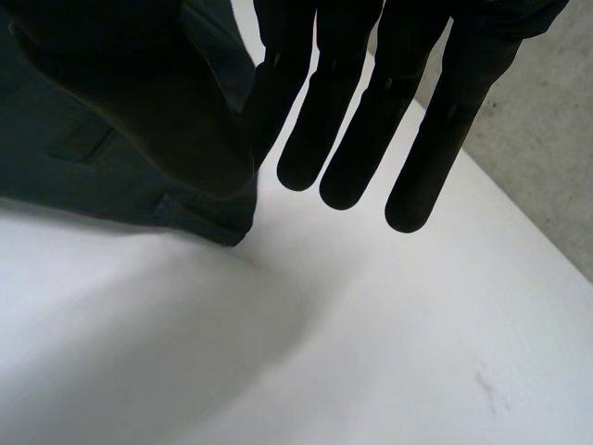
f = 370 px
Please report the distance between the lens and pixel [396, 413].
about 225 millimeters
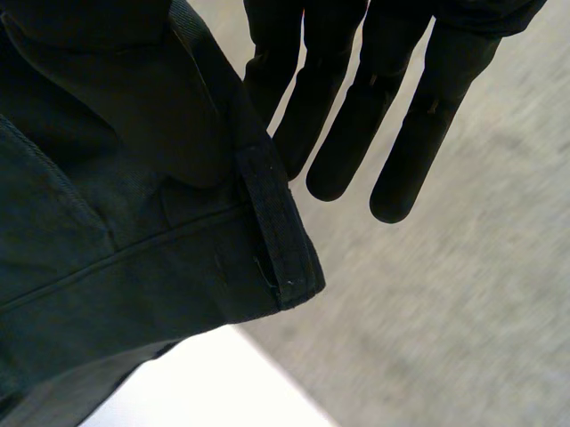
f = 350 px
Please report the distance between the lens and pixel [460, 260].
about 573 millimeters
